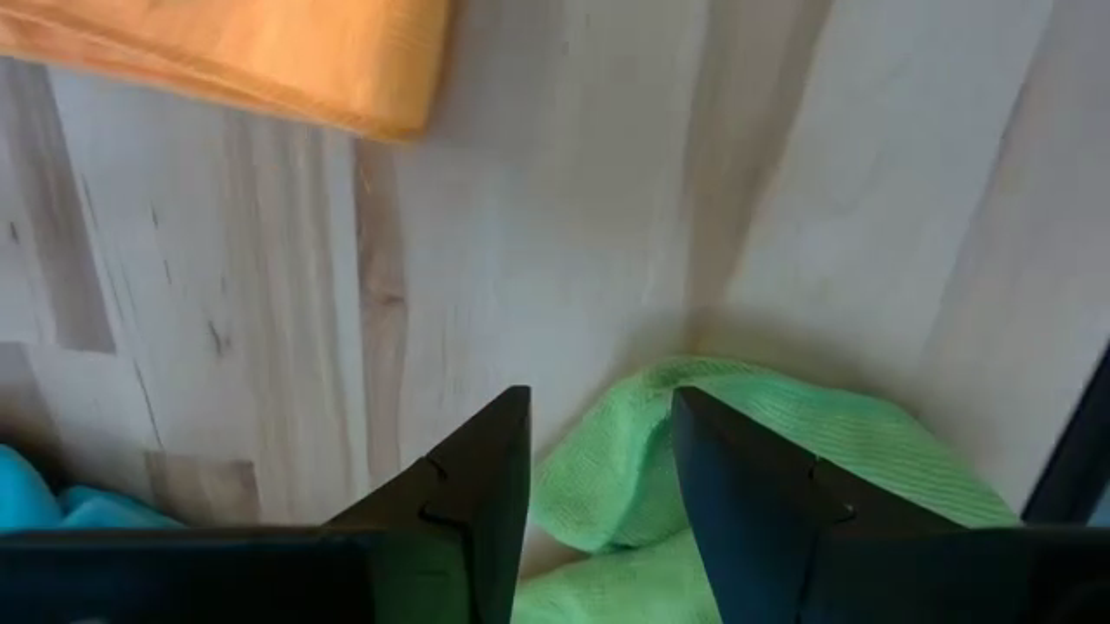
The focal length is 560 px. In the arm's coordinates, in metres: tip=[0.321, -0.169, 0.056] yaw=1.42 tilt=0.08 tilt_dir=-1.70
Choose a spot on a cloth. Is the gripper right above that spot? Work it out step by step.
Cloth: at (87, 508)
Where the gripper would land: (610, 306)
Offset right in the image ≈ -0.184 m
Offset up in the image ≈ -0.075 m
Image right, in the arm's axes = (cos(yaw), sin(yaw)) = (cos(1.42), sin(1.42)) = (0.150, 0.989)
Image up, in the arm's axes = (-sin(yaw), cos(yaw)) = (-0.989, 0.150)
Move = offset right × image right + offset up × image up = -0.184 × (0.150, 0.989) + (-0.075) × (-0.989, 0.150) = (0.047, -0.193) m
Target = tip + move = (0.321, -0.169) + (0.047, -0.193) = (0.368, -0.362) m
Distance to move = √(0.047² + (-0.193)²) = 0.199 m
Lined up (within 0.02 m)? 0.199 ≥ 0.02, so no
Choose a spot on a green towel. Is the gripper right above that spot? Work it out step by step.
Green towel: at (607, 501)
Where the gripper would land: (610, 306)
Offset right in the image ≈ 0.001 m
Offset up in the image ≈ -0.057 m
Image right, in the arm's axes = (cos(yaw), sin(yaw)) = (cos(1.42), sin(1.42)) = (0.150, 0.989)
Image up, in the arm's axes = (-sin(yaw), cos(yaw)) = (-0.989, 0.150)
Move = offset right × image right + offset up × image up = 0.001 × (0.150, 0.989) + (-0.057) × (-0.989, 0.150) = (0.057, -0.008) m
Target = tip + move = (0.321, -0.169) + (0.057, -0.008) = (0.378, -0.177) m
Distance to move = √(0.057² + (-0.008)²) = 0.058 m
Lined up (within 0.02 m)? 0.058 ≥ 0.02, so no
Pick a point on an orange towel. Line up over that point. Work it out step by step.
Orange towel: at (330, 61)
Where the gripper would land: (610, 306)
Offset right in the image ≈ -0.073 m
Offset up in the image ≈ 0.069 m
Image right, in the arm's axes = (cos(yaw), sin(yaw)) = (cos(1.42), sin(1.42)) = (0.150, 0.989)
Image up, in the arm's axes = (-sin(yaw), cos(yaw)) = (-0.989, 0.150)
Move = offset right × image right + offset up × image up = -0.073 × (0.150, 0.989) + 0.069 × (-0.989, 0.150) = (-0.079, -0.062) m
Target = tip + move = (0.321, -0.169) + (-0.079, -0.062) = (0.242, -0.231) m
Distance to move = √((-0.079)² + (-0.062)²) = 0.100 m
Lined up to begin with (within 0.02 m)? 0.100 ≥ 0.02, so no
